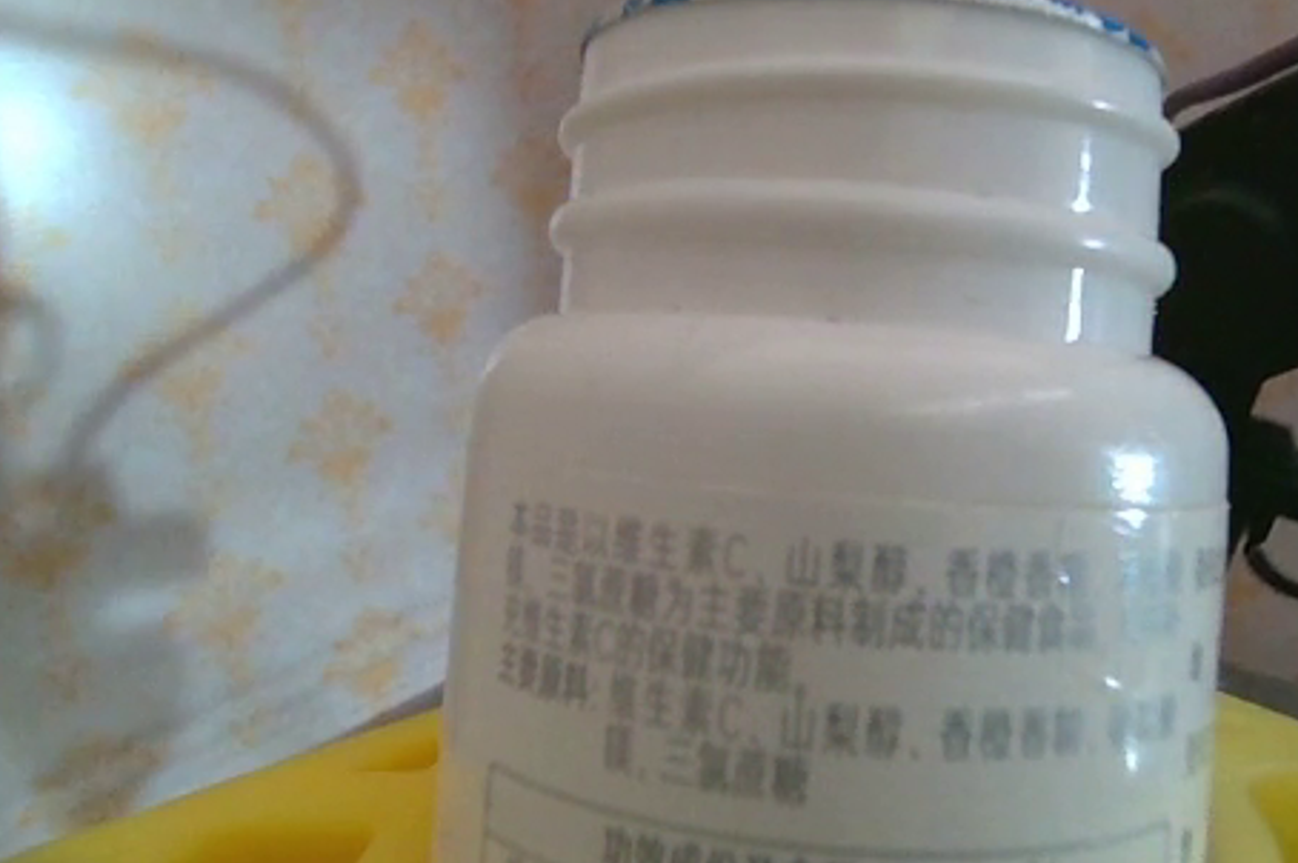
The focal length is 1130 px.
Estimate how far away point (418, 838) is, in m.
0.067
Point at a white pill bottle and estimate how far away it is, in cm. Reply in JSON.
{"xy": [839, 601], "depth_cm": 5.2}
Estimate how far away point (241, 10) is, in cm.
52.3
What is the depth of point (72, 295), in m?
0.480
